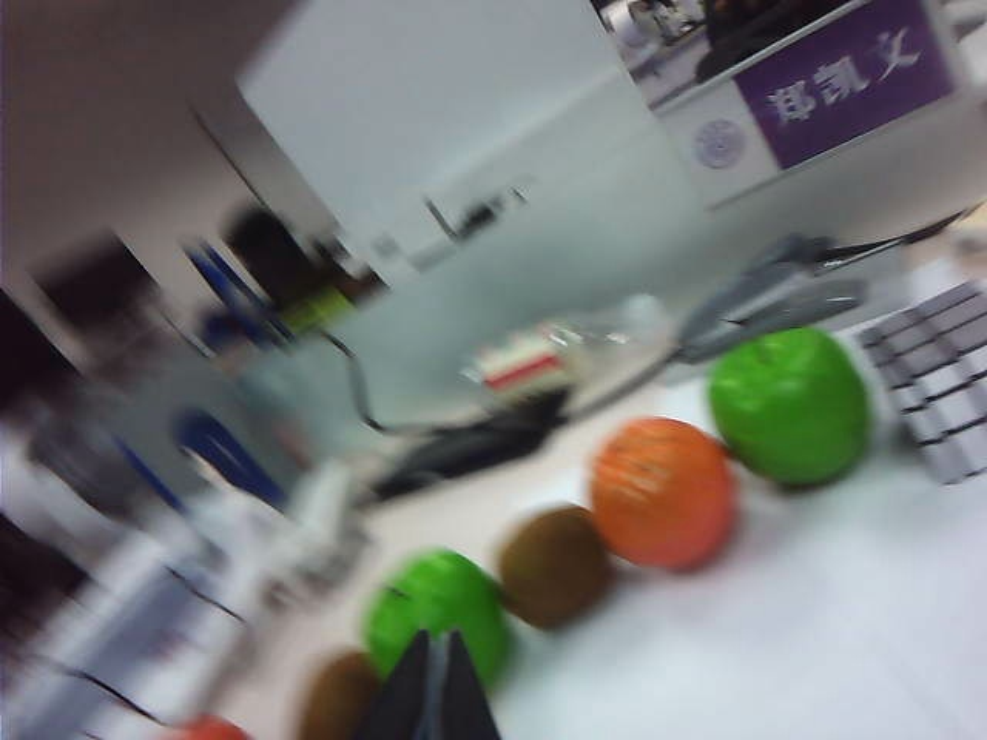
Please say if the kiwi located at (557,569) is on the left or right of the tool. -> right
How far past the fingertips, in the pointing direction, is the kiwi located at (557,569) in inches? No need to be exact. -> about 8 inches
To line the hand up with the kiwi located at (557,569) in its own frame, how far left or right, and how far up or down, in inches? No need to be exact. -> 1 inch to the right / 8 inches down
